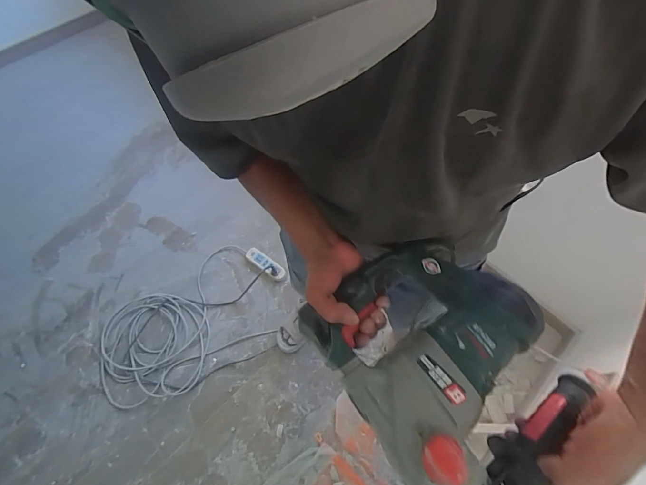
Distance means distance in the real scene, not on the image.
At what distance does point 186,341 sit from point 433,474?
46.66 inches

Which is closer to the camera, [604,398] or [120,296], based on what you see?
[604,398]

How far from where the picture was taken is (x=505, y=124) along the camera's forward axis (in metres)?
0.220

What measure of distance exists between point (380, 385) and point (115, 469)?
121.4 centimetres

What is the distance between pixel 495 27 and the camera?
17.0 cm

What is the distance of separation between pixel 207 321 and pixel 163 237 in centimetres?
44.9

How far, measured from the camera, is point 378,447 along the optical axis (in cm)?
112.4

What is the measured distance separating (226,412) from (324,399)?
35.4 cm

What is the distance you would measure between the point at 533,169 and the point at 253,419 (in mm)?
1205

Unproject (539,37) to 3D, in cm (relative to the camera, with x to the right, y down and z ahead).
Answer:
(10.7, -10.2, 16.6)

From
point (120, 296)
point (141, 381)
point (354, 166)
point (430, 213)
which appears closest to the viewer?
point (354, 166)

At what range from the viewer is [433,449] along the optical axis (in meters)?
0.310

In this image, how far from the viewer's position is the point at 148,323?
1315 millimetres

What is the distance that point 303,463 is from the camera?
1106 millimetres

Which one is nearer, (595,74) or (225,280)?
(595,74)

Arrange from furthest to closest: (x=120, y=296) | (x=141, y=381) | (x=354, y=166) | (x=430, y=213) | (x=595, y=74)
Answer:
(x=120, y=296) → (x=141, y=381) → (x=430, y=213) → (x=354, y=166) → (x=595, y=74)

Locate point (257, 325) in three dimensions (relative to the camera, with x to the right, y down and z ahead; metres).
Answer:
(-0.262, 0.330, 1.333)

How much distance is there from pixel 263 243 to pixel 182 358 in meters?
0.552

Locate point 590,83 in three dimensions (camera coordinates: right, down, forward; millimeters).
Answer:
(140, -83, 175)

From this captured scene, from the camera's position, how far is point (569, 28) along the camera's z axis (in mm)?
157

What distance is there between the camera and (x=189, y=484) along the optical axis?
108.2cm

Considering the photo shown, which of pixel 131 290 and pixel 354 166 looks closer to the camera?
pixel 354 166

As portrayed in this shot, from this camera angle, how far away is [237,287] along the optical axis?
1.407 meters
